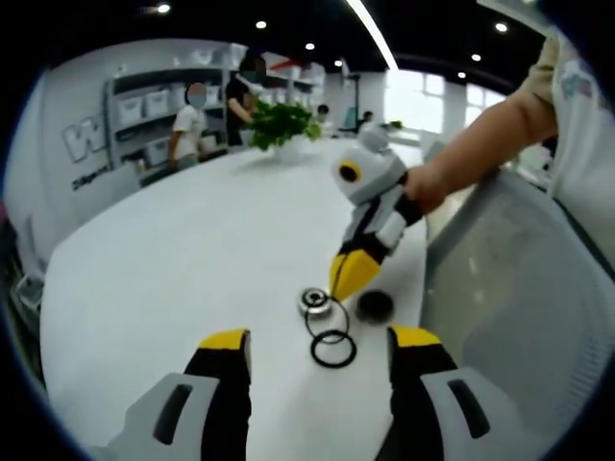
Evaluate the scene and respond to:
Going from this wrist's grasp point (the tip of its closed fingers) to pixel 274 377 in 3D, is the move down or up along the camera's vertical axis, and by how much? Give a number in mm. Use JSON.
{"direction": "down", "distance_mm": 80}

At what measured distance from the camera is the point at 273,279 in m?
0.28

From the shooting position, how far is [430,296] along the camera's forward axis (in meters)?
0.29

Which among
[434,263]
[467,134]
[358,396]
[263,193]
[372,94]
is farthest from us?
[372,94]

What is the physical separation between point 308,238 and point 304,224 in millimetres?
51

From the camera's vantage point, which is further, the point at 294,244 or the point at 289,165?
the point at 289,165

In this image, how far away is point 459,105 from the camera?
291.0 centimetres

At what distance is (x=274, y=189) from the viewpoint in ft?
1.91

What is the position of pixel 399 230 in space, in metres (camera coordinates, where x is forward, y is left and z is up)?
(0.183, -0.081, 0.004)

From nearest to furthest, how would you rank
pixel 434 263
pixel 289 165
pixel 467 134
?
pixel 467 134
pixel 434 263
pixel 289 165

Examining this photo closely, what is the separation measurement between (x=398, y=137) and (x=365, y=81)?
231.3cm

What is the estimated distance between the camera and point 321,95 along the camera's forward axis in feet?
11.80

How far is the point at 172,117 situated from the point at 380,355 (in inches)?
109.05

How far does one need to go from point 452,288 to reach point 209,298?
350 mm

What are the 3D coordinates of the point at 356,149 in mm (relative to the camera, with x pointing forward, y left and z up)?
(206, -47, 94)

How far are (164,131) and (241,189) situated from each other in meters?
2.32

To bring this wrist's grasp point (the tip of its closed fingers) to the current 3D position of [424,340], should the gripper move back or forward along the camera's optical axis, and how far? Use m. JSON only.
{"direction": "back", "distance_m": 0.034}

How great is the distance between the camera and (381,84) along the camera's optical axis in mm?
3535

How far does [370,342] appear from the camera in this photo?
194 mm

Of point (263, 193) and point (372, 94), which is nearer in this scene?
point (263, 193)

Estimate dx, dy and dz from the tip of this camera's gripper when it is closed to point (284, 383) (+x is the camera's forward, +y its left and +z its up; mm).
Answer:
(41, 31, -83)

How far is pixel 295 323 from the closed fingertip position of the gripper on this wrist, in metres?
0.11

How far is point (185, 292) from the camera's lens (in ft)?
0.81

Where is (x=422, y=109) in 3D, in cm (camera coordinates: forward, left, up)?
(339.6, -237.8, 278.0)

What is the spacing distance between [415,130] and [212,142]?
13.181ft

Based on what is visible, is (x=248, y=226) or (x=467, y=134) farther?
(x=248, y=226)

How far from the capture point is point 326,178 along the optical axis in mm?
663
